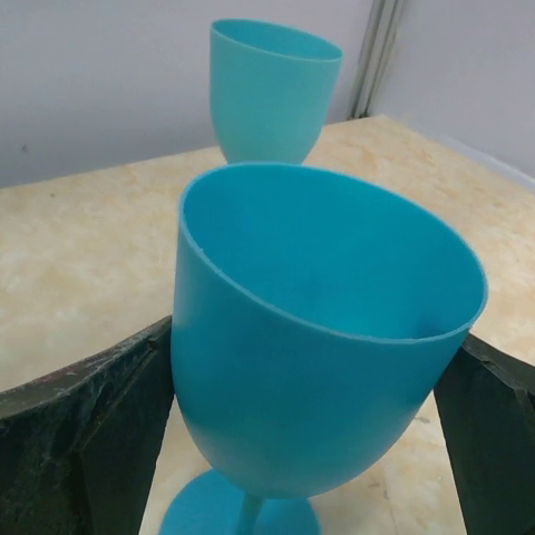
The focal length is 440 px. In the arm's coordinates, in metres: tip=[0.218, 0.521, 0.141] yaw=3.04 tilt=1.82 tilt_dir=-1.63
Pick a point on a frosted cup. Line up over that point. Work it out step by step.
Frosted cup: at (273, 71)
Going straight down, the gripper lands at: (261, 501)
Offset right in the picture: about -0.029 m (measured in the arm's xy plane; from this camera angle, the point appears right of the landing spot)
Offset up in the picture: about 0.155 m
Picture right, in the arm's axes = (cos(yaw), sin(yaw)) = (cos(3.04), sin(3.04)) = (-0.995, 0.101)
Picture up, in the arm's axes = (-sin(yaw), cos(yaw)) = (-0.101, -0.995)
Move = offset right * picture right + offset up * picture up = -0.029 * (-0.995, 0.101) + 0.155 * (-0.101, -0.995) = (0.013, -0.157) m
Goal = tip + move = (0.218, 0.521) + (0.013, -0.157) = (0.231, 0.364) m
Length of the move = sqrt(0.013^2 + (-0.157)^2) = 0.158 m
Lined up already (within 0.02 m)? 0.158 >= 0.02, so no
